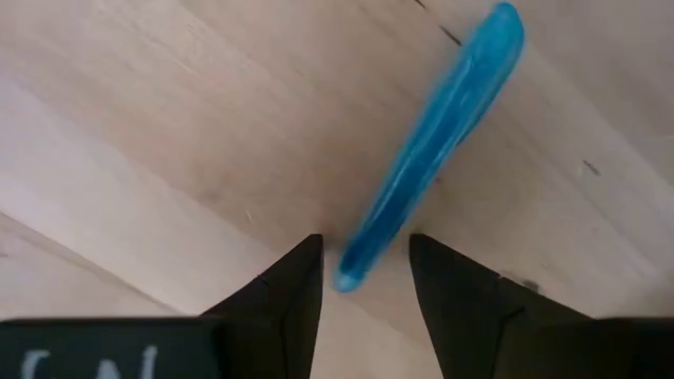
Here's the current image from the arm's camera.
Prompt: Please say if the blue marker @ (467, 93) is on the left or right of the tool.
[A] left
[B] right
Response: [B]

